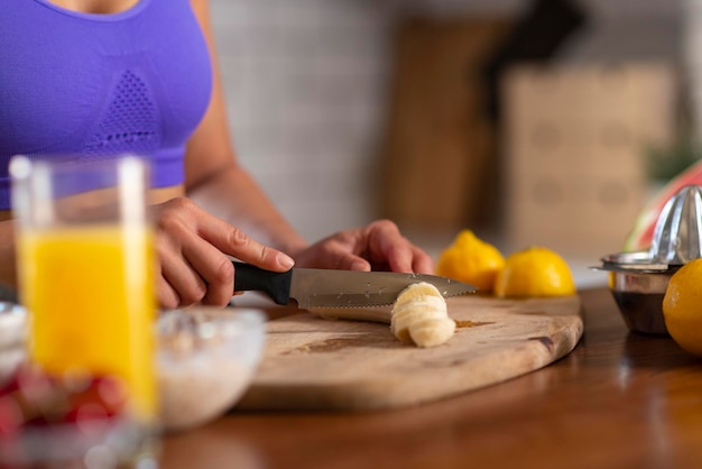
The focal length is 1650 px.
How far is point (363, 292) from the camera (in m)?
1.282
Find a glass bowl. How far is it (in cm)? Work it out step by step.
Location: (205, 361)
Edges: (165, 430), (238, 309)
Apparent size = sqrt((238 - 165)**2 + (430 - 309)**2) = 141 px
Actual size ~ 8.4 cm
Distance = focal length * actual size / apparent size = 1650 * 8.4 / 141 = 98.3 cm
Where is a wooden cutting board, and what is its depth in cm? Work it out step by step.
Location: (405, 366)
Edges: (253, 379), (580, 329)
Apparent size = sqrt((580 - 253)**2 + (379 - 329)**2) = 331 px
Actual size ~ 22.8 cm
Distance = focal length * actual size / apparent size = 1650 * 22.8 / 331 = 113.7 cm
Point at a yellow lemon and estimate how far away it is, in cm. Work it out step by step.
Location: (534, 275)
Edges: (497, 276), (571, 274)
Apparent size = sqrt((571 - 497)**2 + (276 - 274)**2) = 74 px
Actual size ~ 6.3 cm
Distance = focal length * actual size / apparent size = 1650 * 6.3 / 74 = 140.5 cm
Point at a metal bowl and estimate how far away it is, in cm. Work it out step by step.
Location: (638, 290)
Edges: (624, 253), (656, 333)
Apparent size = sqrt((656 - 624)**2 + (333 - 253)**2) = 86 px
Actual size ~ 6.7 cm
Distance = focal length * actual size / apparent size = 1650 * 6.7 / 86 = 128.5 cm
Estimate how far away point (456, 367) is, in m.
1.102
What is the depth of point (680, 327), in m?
1.182
